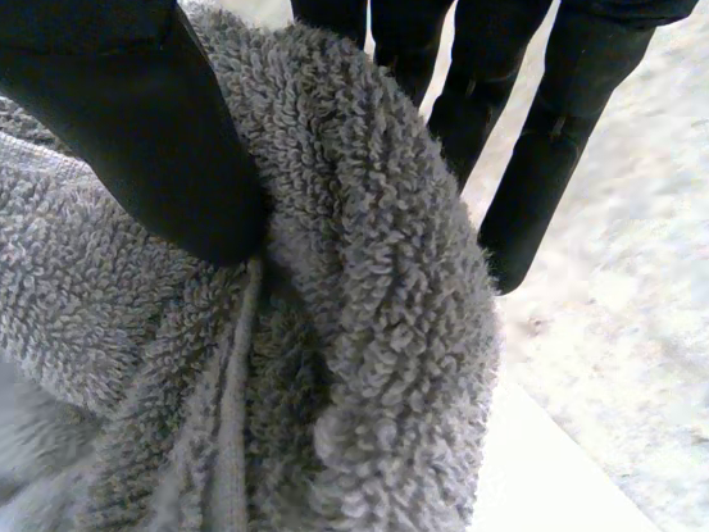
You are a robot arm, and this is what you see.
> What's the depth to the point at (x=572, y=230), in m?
Roughly 0.600 metres.
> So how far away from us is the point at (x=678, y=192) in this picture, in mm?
540 millimetres from the camera.
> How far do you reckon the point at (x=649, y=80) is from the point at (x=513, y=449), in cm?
The distance is about 42.0 centimetres.
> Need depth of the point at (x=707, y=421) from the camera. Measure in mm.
It's about 539 millimetres away.
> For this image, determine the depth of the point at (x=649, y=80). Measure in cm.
Maybe 54.7 centimetres.
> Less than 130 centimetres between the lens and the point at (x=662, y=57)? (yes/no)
Yes.
